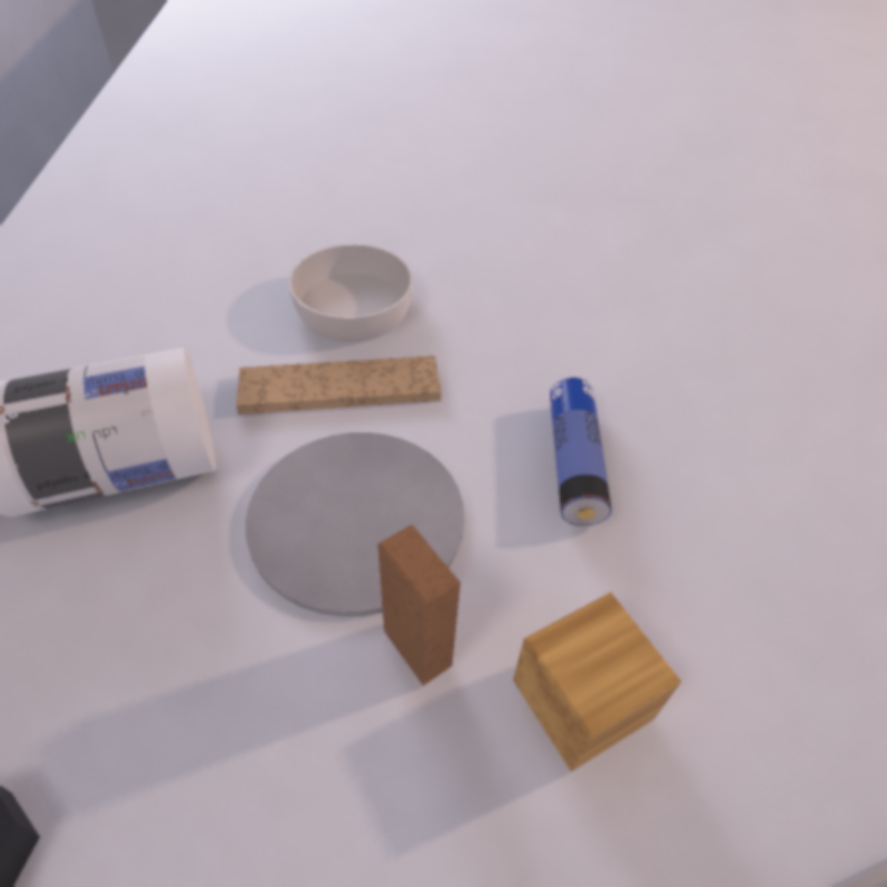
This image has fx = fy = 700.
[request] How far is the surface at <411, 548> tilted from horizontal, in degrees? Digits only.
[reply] 0
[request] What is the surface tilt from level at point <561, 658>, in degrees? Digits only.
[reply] 0
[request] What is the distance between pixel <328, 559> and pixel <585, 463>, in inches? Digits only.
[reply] 4
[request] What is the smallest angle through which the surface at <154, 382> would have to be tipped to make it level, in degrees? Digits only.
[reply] 14
